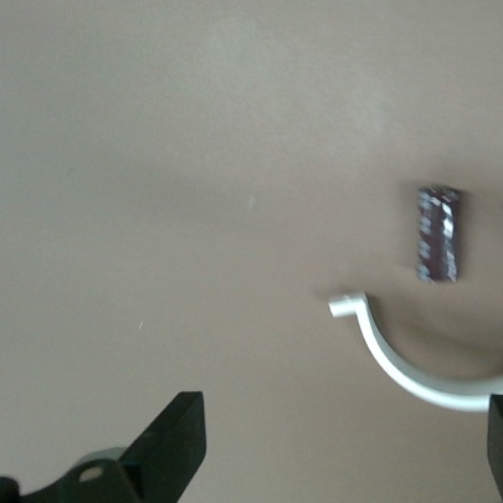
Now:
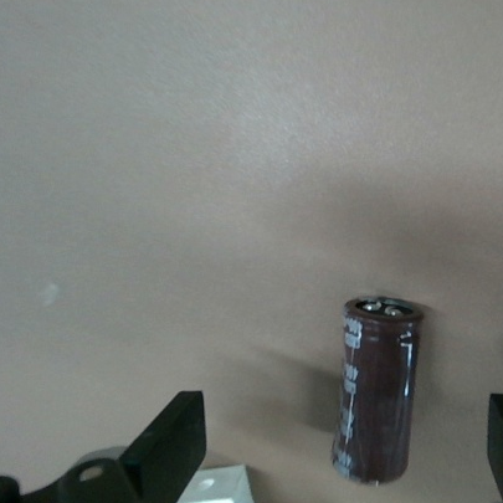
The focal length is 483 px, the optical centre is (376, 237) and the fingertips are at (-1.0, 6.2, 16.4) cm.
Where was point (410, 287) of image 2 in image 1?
[454, 181]
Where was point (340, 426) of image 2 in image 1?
[420, 251]
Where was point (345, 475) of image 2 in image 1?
[424, 278]
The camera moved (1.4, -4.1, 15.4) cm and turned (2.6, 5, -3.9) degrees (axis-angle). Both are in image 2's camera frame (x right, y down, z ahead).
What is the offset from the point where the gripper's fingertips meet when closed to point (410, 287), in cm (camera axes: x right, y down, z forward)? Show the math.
Same point in image 1: (454, 181)
Lens distortion: small
Without the rotation = (454, 181) rotated by (-2.6, -5, 3.9) degrees = (414, 208)
Shift in y = 208 - 287 = -79 px
Pixels from centre = 208 - 237 = -29 px
Depth = (focal length · move down - pixels from centre · move ahead) / shift = (483 · (-4.1) - (-29) · 15.4) / (-79) = (-1980.3 - (-446.6)) / (-79) = -1533.7 / (-79) = 19.4 cm
Right of the camera = (x - centre x) · depth / focal length = (410 - 376) · 19.4 / 483 = 1.4 cm
Down from the camera = (y - centre y) · depth / focal length = (287 - 237) · 19.4 / 483 = 2.0 cm
From the fingertips = (right, down, depth) - fingertips = (1.4, 2.0, 19.4) - (-1.0, 6.2, 16.4) = (2.4, -4.2, 3.0) cm
If I closed now, would that point be between the fingertips? no
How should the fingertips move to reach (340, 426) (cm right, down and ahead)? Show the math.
Same point in image 1: (420, 251)
Lens distortion: small
Without the rotation = (420, 251) rotated by (-2.6, -5, 3.9) degrees = (376, 274)
Shift in y = 274 - 426 = -152 px
Pixels from centre = 274 - 237 = 37 px
Depth = (focal length · move down - pixels from centre · move ahead) / shift = (483 · (-4.1) - 37 · 15.4) / (-152) = (-1980.3 - 569.8) / (-152) = -2550.1 / (-152) = 16.8 cm
Right of the camera = (x - centre x) · depth / focal length = (340 - 376) · 16.8 / 483 = -1.3 cm
Down from the camera = (y - centre y) · depth / focal length = (426 - 237) · 16.8 / 483 = 6.6 cm
From the fingertips = (right, down, depth) - fingertips = (-1.3, 6.6, 16.8) - (-1.0, 6.2, 16.4) = (-0.3, 0.4, 0.4) cm
If I closed now, would that point be between the fingertips? yes
